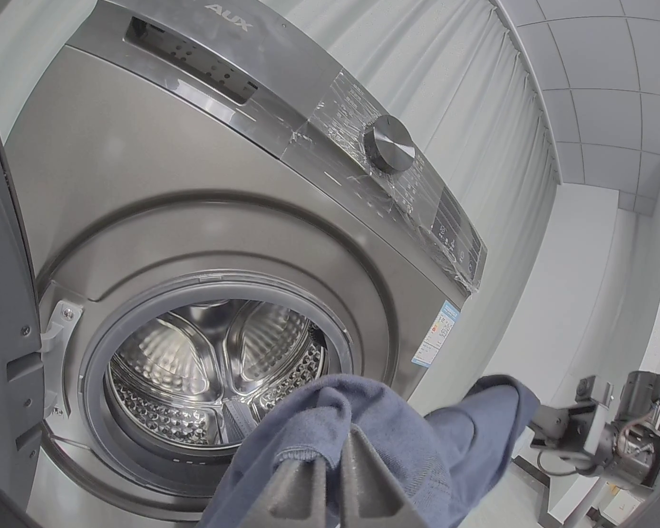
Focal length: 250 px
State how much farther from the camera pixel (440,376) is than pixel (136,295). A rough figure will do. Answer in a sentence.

Pixel (440,376) sits deeper in the scene than pixel (136,295), by 56 inches.

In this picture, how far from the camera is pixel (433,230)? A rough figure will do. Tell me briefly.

The photo places pixel (433,230) at a depth of 12 inches.

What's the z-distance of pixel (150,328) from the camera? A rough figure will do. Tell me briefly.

Pixel (150,328) appears at a camera distance of 17 inches.

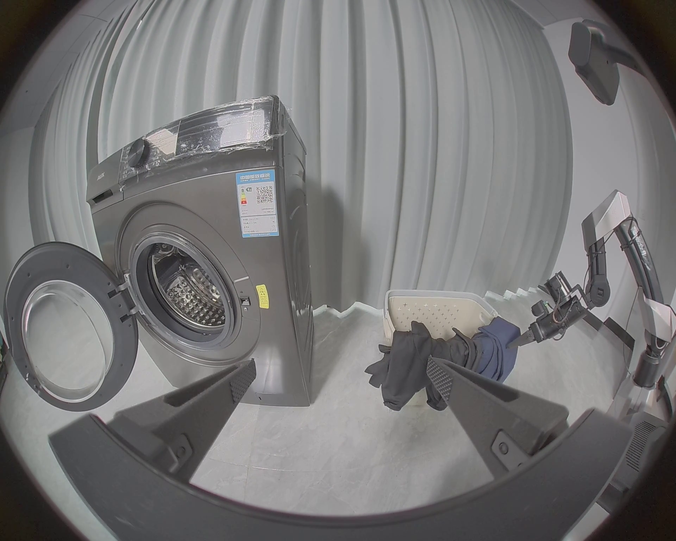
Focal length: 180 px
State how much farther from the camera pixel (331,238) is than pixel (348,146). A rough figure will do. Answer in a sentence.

Pixel (331,238) sits deeper in the scene than pixel (348,146), by 8 inches.

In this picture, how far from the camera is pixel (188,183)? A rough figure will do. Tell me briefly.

The photo places pixel (188,183) at a depth of 10 inches.

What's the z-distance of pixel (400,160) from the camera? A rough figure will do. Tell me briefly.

Pixel (400,160) appears at a camera distance of 29 inches.

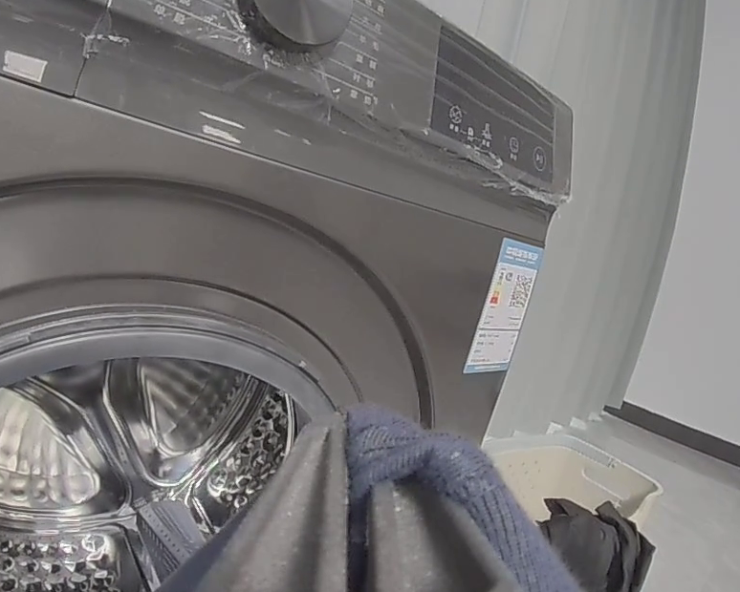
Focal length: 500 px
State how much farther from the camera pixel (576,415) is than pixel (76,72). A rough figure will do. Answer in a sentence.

Pixel (576,415) sits deeper in the scene than pixel (76,72), by 77 inches.

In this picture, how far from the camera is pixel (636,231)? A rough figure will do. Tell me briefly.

The photo places pixel (636,231) at a depth of 77 inches.

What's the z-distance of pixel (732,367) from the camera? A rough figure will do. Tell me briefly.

Pixel (732,367) appears at a camera distance of 79 inches.

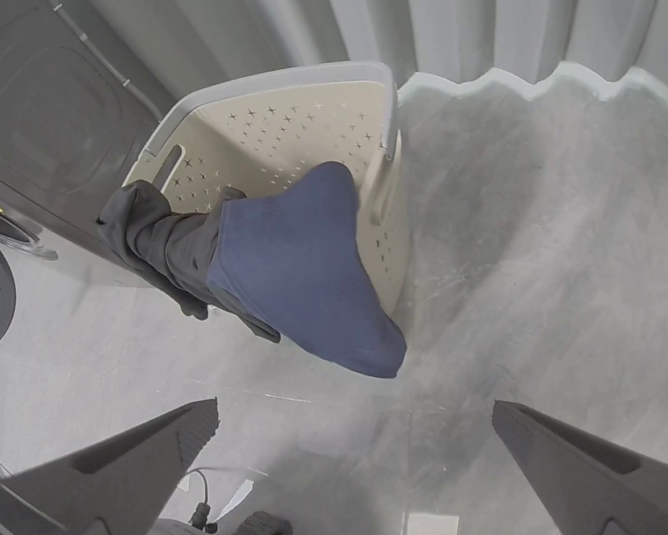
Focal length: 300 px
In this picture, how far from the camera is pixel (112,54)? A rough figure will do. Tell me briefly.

The photo places pixel (112,54) at a depth of 21 inches.

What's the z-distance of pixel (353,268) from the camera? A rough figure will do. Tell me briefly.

Pixel (353,268) appears at a camera distance of 8 inches.

